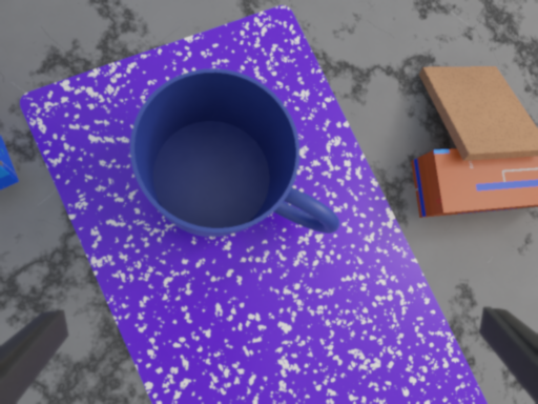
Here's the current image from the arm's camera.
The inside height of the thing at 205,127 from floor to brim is 73 mm.
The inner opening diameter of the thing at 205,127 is 88 mm.
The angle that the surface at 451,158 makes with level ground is 0 deg.
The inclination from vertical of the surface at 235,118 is 3 deg.
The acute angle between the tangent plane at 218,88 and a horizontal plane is 89 deg.
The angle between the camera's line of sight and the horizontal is 77 deg.
